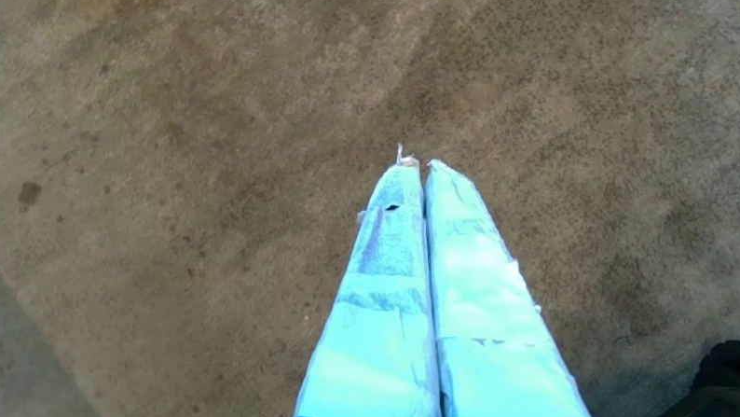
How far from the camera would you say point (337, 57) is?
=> around 56.3 centimetres
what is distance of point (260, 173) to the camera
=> around 56.6 centimetres
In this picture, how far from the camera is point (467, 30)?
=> around 56.2 centimetres
